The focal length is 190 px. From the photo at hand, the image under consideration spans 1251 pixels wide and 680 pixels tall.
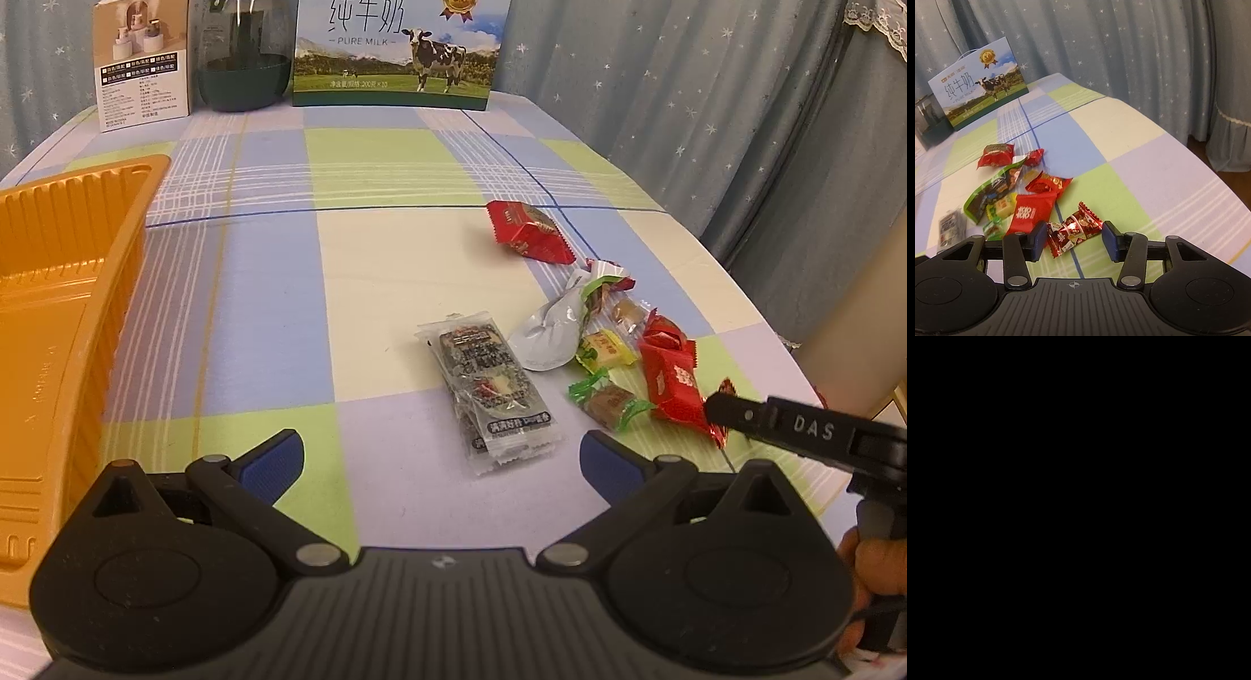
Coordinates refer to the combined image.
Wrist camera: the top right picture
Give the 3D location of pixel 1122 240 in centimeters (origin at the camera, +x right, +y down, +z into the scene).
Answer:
(2.1, 3.8, 9.6)

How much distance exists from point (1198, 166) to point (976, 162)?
363 millimetres

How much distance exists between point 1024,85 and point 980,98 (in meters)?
0.142

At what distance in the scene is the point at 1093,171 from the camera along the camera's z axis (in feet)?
0.774

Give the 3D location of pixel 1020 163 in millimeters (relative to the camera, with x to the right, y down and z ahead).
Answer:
(-83, -6, 249)

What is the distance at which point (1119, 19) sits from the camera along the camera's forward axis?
0.713 m

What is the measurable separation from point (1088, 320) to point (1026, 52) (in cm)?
82.4

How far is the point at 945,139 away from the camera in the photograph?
1.700 feet

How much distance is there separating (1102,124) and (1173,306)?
290mm

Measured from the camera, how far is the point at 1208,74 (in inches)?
35.66

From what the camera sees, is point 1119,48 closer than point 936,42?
No

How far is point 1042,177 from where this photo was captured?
222 millimetres

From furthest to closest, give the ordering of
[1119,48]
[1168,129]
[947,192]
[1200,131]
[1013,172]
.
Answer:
[1200,131] > [1168,129] > [1119,48] > [947,192] > [1013,172]

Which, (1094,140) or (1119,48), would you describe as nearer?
(1094,140)

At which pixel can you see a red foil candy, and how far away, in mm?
(1074, 234), 168 mm

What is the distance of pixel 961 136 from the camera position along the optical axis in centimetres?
47.1

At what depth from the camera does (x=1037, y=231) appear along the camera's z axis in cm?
10.7

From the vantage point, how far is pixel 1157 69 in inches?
35.13
